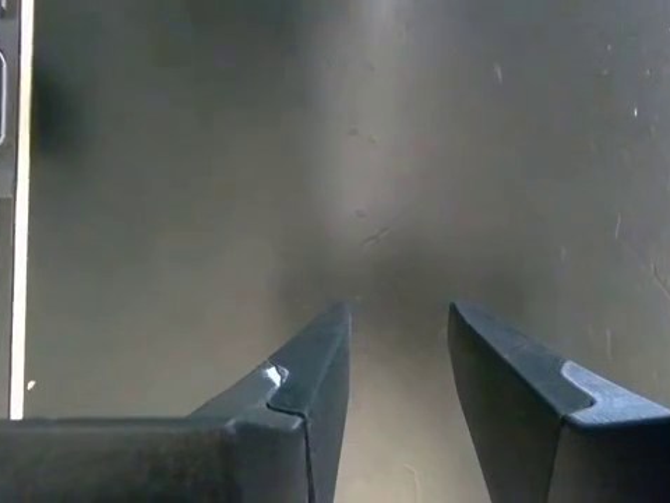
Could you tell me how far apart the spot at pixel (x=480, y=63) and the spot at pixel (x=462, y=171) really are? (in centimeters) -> The distance is about 4.6 cm.
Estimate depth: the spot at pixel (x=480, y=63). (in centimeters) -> 18.3 cm, roughly.
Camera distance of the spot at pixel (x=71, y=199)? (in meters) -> 0.202 m from the camera.
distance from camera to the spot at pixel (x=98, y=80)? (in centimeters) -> Roughly 20.4 cm.
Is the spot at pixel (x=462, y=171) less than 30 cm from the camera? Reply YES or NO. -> YES
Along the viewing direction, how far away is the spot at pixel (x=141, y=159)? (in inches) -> About 7.8 in from the camera.
